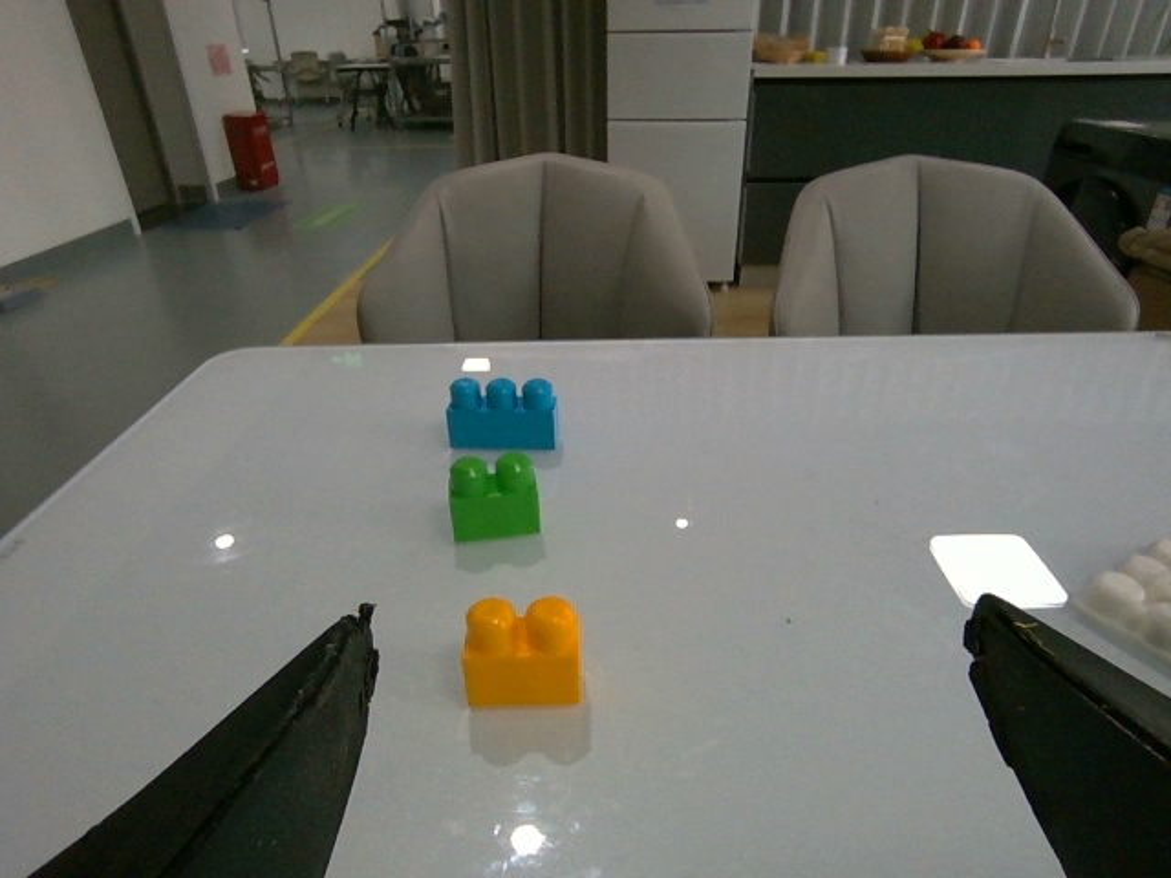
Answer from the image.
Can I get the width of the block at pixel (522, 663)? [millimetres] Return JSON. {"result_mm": 61}
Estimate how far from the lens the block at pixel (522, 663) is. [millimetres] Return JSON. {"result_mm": 384}
